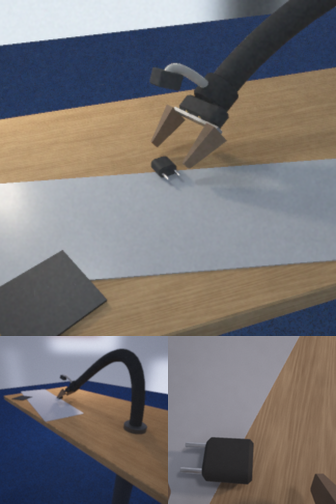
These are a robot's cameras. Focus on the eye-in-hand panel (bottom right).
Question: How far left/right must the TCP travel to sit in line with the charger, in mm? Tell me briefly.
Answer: From here, 11 mm to the left.

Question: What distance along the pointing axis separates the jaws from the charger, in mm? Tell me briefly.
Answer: 13 mm from the fingertips.

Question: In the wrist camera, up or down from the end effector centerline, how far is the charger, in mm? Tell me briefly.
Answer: Move 6 mm up.

